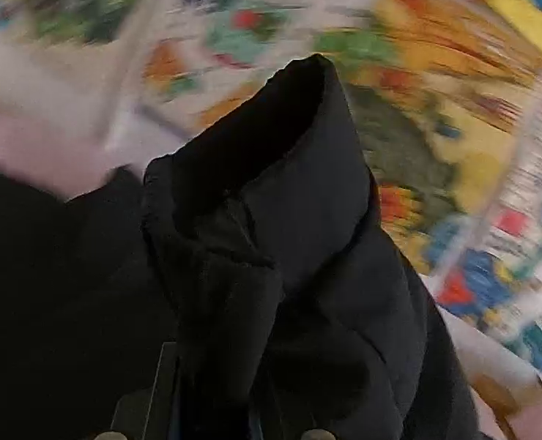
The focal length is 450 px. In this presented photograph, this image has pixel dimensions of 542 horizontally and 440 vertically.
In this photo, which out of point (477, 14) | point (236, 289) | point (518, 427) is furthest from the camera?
point (477, 14)

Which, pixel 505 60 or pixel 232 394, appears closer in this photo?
pixel 232 394

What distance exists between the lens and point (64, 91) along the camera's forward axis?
672 mm

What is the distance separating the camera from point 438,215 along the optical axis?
599 millimetres

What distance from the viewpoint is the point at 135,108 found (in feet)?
2.14

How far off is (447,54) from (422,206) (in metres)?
0.21

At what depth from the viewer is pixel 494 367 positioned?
24.11 inches

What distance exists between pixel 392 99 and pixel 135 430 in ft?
1.87

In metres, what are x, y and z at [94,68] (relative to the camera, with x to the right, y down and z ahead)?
(-0.274, -0.244, 0.652)

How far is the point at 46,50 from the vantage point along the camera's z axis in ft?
2.17

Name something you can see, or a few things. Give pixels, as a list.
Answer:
- black jacket (291, 256)

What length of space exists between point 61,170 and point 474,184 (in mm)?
525

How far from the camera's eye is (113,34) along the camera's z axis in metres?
0.63

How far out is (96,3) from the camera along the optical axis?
24.64 inches

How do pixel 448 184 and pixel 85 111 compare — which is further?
pixel 85 111

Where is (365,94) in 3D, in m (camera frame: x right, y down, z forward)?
(0.129, -0.167, 0.584)

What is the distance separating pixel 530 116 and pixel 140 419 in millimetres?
625

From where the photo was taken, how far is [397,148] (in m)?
0.59
